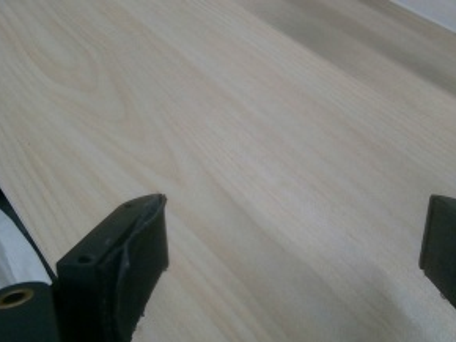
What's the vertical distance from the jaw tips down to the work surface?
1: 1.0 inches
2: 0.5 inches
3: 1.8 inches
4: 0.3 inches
1: 1.0 inches
